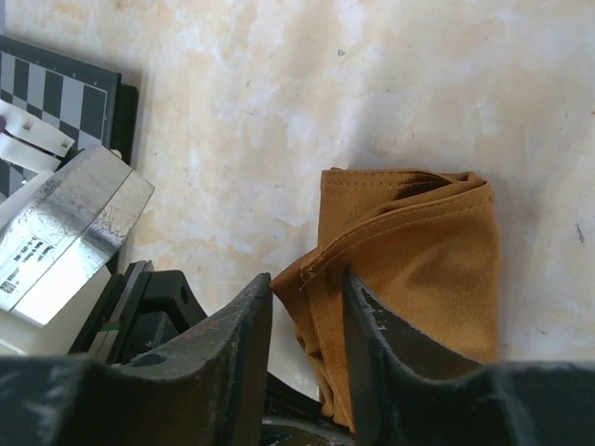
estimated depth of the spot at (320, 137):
8.0 inches
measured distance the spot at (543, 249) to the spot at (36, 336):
6.6 inches
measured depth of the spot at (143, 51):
11.7 inches
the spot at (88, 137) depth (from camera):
12.4 inches
